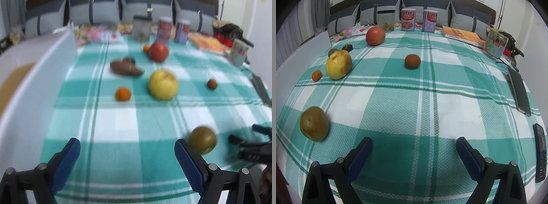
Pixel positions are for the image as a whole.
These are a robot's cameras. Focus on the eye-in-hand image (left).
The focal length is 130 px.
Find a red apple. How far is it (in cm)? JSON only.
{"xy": [159, 51], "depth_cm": 35.5}
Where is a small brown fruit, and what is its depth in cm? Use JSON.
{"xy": [212, 84], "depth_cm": 29.4}
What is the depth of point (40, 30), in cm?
101.7
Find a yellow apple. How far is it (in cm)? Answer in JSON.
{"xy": [163, 84], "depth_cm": 24.4}
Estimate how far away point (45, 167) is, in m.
0.064
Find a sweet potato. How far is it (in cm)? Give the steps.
Position in the image: (126, 68)
Edge pixels: (110, 66), (141, 69)
Apparent span = √((141 − 110)² + (69 − 66)²) = 31 px
Physical span ≈ 8.1 cm
Distance from the camera = focal length × physical span ÷ apparent span = 130 × 8.1 ÷ 31 = 34.0 cm
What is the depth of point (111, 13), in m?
1.063
